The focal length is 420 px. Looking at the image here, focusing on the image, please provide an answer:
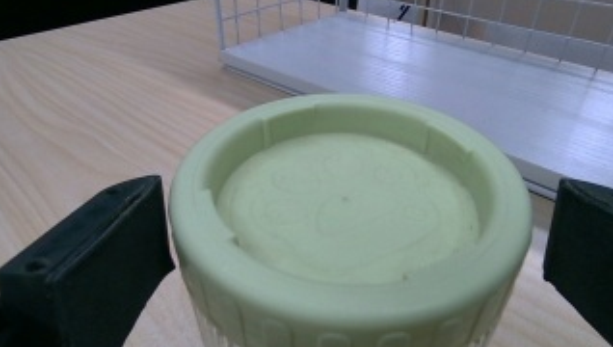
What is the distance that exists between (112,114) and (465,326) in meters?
0.27

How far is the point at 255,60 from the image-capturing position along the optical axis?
31.8cm

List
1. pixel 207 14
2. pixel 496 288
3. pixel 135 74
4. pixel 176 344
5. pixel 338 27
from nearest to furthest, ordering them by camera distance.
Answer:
pixel 496 288 < pixel 176 344 < pixel 135 74 < pixel 338 27 < pixel 207 14

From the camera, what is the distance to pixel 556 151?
21.8cm

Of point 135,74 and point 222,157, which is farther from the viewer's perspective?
point 135,74

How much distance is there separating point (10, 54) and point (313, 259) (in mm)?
394

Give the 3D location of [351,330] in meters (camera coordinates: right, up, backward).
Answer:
(0.007, -0.023, -0.063)

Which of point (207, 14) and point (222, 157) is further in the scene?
point (207, 14)

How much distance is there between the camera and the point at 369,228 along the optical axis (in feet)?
0.28

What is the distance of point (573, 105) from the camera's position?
258mm

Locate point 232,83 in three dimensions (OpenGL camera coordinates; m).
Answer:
(-0.055, 0.066, -0.310)

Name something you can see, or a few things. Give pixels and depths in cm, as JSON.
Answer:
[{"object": "jar", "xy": [346, 241], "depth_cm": 8.0}, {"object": "basket", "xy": [525, 56], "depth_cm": 31.6}]

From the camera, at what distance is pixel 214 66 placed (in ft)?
1.11

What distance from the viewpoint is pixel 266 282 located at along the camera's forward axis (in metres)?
0.07

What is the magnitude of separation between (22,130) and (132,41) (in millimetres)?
160

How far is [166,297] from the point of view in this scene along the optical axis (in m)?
0.16

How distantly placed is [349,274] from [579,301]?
0.160 feet

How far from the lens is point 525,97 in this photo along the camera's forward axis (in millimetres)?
266
